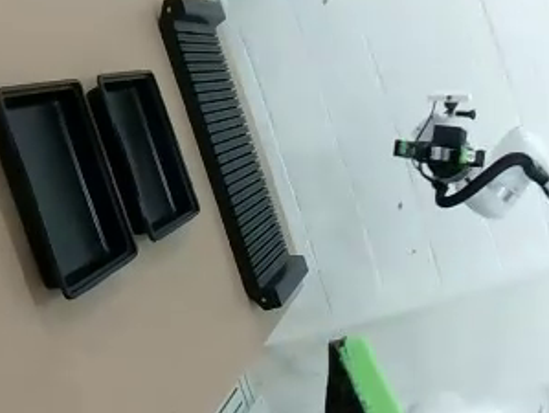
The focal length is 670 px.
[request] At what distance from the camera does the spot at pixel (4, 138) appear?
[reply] 523 mm
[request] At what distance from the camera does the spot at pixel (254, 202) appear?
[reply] 1029 mm
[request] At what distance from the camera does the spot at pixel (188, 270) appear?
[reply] 819 mm
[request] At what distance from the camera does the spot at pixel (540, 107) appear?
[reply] 1977 mm
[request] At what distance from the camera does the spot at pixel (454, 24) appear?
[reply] 2015 mm
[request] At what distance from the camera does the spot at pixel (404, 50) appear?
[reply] 2075 mm
